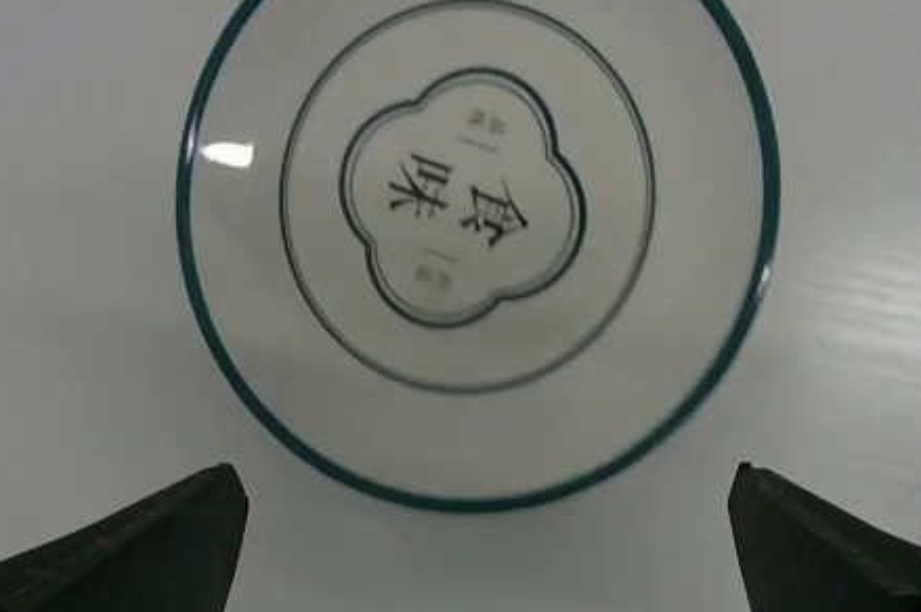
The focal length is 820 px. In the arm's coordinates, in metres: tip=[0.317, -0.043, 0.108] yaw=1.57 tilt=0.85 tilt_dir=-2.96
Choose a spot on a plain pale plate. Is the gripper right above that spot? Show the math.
Plain pale plate: pixel (477, 187)
Spot straight below the gripper: (568, 430)
Gap right in the picture ≈ -0.027 m
Gap up in the picture ≈ 0.075 m
Picture right, in the arm's axes = (cos(yaw), sin(yaw)) = (cos(1.57), sin(1.57)) = (0.001, 1.000)
Picture up, in the arm's axes = (-sin(yaw), cos(yaw)) = (-1.000, 0.001)
Move = gap right × picture right + gap up × picture up = -0.027 × (0.001, 1.000) + 0.075 × (-1.000, 0.001) = (-0.075, -0.027) m
New position = tip + move = (0.317, -0.043) + (-0.075, -0.027) = (0.242, -0.070) m
Distance to move = √((-0.075)² + (-0.027)²) = 0.080 m
Lined up (within 0.02 m)? 0.080 ≥ 0.02, so no
